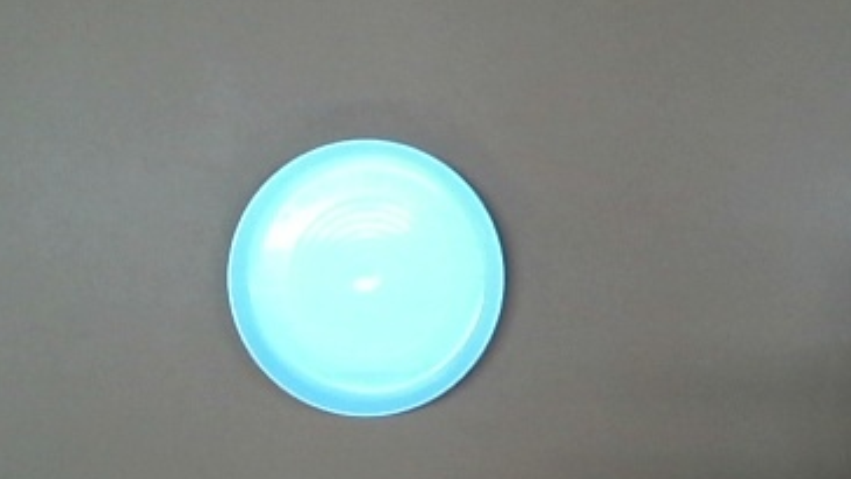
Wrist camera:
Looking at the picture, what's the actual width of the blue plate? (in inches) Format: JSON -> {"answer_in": 7.5}
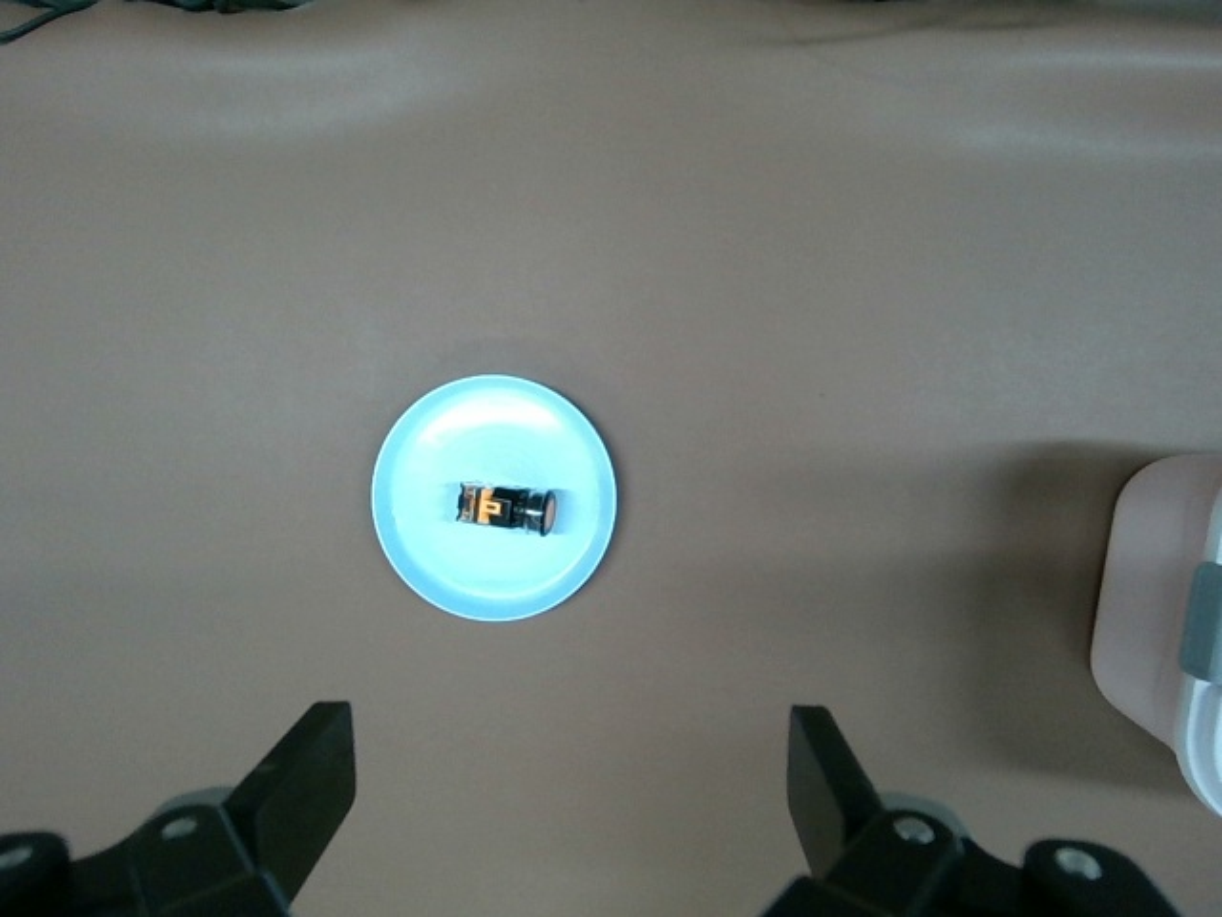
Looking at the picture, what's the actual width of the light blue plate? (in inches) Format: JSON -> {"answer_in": 7.4}
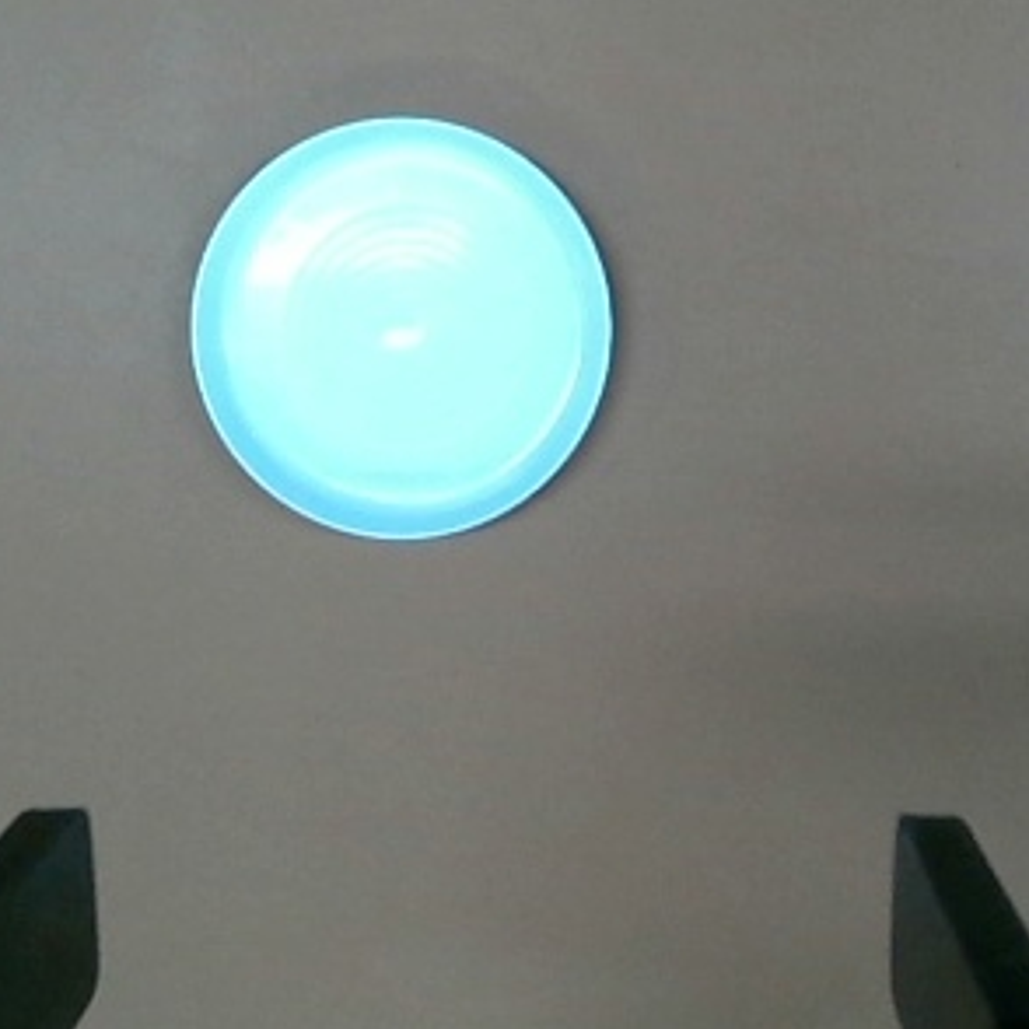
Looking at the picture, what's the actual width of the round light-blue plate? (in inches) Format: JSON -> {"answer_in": 7.5}
